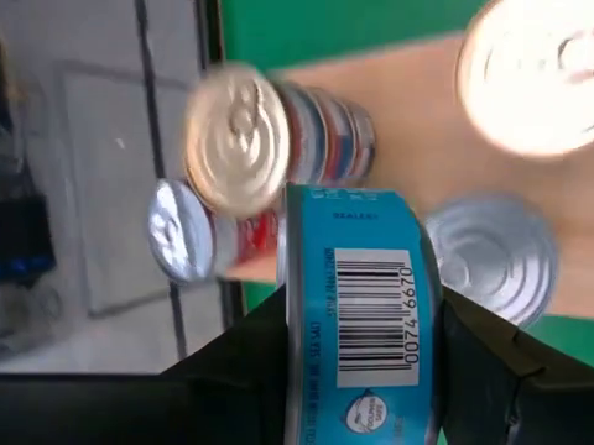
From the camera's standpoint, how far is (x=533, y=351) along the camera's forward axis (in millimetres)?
63

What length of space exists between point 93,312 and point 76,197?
2.226 ft

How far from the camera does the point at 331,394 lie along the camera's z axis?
0.08m

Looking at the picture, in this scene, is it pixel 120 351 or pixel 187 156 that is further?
pixel 120 351

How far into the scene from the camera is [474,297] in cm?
26.0

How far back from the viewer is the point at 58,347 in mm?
2746

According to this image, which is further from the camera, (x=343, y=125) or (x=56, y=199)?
(x=56, y=199)

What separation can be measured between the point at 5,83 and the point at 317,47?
2.84 m

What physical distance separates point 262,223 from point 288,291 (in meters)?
0.26

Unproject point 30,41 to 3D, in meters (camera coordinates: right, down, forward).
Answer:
(-1.473, -1.007, 2.342)

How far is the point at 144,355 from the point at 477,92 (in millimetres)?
2363

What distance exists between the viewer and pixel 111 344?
7.827 feet

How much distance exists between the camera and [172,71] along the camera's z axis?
1.73 m

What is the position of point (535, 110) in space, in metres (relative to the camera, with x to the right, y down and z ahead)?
(0.116, -0.055, 0.186)

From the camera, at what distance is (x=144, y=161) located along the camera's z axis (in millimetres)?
1946

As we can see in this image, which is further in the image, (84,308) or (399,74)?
(84,308)

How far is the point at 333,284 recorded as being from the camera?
3.26 inches

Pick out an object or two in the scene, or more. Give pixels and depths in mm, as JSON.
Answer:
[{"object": "held tin", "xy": [355, 324], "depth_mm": 80}]
